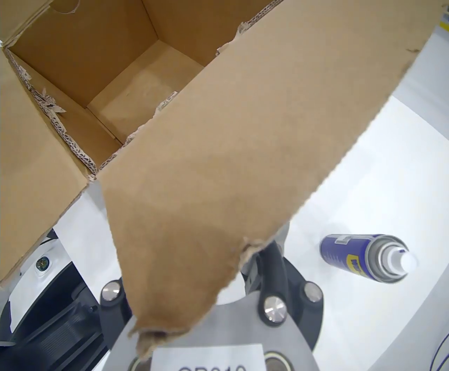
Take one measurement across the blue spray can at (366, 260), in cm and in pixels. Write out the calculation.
Physical span ≈ 4.1 cm
Edges: (363, 276), (373, 234)
Apparent span = √((373 − 363)² + (276 − 234)²) = 43 px
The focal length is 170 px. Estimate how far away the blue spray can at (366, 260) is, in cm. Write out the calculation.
Depth = focal length × physical span ÷ apparent span = 170 × 4.1 ÷ 43 = 16.2 cm
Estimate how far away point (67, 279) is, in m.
0.56
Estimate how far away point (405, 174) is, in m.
0.24
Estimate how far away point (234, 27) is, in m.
0.20
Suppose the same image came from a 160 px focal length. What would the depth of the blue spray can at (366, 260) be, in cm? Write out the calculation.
Depth = focal length × physical span ÷ apparent span = 160 × 4.1 ÷ 43 = 15.3 cm
